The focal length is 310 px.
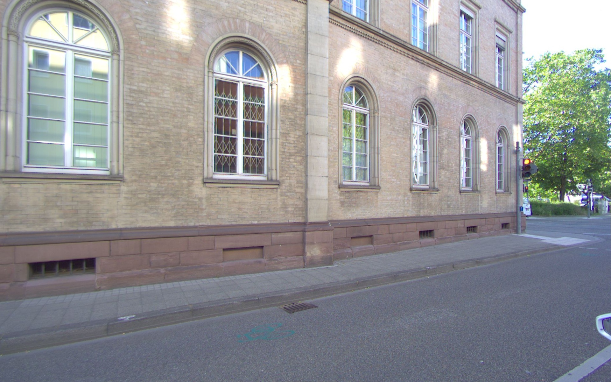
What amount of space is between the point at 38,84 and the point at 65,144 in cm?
120

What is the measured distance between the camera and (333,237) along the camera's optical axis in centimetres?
766

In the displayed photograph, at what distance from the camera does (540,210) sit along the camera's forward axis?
30.8 meters

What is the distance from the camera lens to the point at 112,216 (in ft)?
17.2

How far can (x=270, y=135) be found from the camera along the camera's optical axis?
21.8 feet

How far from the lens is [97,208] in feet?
17.0

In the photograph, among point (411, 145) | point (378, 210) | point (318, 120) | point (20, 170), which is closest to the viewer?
point (20, 170)

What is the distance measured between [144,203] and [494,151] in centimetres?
1417

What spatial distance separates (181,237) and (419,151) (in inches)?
321

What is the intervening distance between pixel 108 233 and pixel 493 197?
13917 mm

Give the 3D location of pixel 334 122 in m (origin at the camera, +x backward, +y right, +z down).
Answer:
(-7.82, 0.66, -1.70)

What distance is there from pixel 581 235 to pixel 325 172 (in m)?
12.8

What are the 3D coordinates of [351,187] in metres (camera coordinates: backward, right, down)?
(-8.14, 1.13, -0.14)

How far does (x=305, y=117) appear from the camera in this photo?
6.89m

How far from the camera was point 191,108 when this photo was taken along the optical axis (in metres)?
5.87

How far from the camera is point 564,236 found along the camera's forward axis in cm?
1278

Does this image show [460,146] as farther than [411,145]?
Yes

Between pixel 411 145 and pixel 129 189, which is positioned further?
pixel 411 145

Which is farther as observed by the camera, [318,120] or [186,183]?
[318,120]

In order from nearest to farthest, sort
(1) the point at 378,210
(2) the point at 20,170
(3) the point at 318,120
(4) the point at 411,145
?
1. (2) the point at 20,170
2. (3) the point at 318,120
3. (1) the point at 378,210
4. (4) the point at 411,145

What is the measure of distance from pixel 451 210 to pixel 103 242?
10.5 meters

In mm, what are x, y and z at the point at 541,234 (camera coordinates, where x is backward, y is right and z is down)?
(-13118, 9765, 1666)

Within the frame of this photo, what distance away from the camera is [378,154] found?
29.0ft
